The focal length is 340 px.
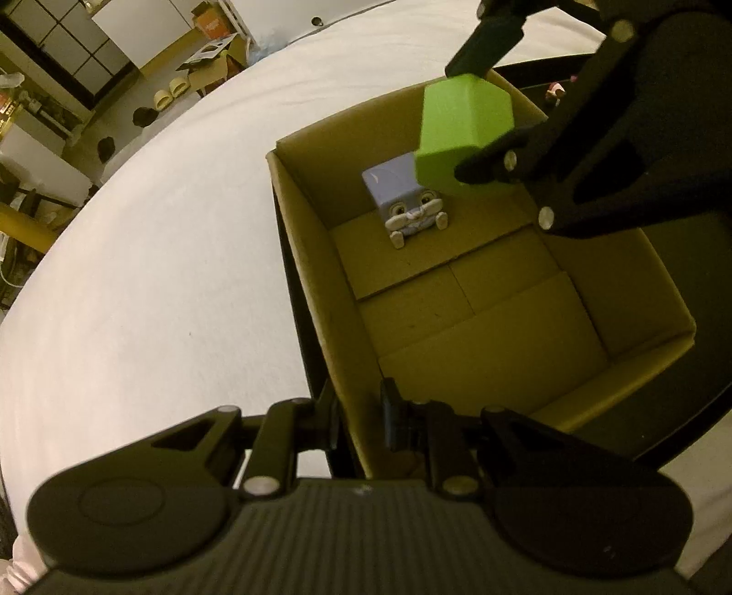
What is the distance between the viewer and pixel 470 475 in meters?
0.060

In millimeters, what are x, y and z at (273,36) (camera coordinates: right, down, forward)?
(-313, -993, 975)

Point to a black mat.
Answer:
(676, 420)

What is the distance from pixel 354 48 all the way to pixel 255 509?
0.451m

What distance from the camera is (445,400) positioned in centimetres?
18.7

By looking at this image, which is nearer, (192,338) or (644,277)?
(644,277)

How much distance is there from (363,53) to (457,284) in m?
0.312

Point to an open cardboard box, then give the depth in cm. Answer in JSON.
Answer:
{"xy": [622, 274], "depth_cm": 13.1}

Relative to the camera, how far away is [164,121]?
1163 millimetres

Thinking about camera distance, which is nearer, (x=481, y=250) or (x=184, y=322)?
(x=481, y=250)

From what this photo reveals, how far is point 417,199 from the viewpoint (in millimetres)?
196

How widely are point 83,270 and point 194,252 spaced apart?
22.8cm

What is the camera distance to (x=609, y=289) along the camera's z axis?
0.483 feet

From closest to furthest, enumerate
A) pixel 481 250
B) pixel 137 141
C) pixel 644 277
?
pixel 644 277 → pixel 481 250 → pixel 137 141

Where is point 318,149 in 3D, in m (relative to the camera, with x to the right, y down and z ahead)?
(-0.022, -0.089, 0.188)

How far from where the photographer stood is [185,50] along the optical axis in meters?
1.438

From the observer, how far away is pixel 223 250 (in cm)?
28.2

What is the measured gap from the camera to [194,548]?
37 mm

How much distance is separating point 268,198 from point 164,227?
0.133 meters
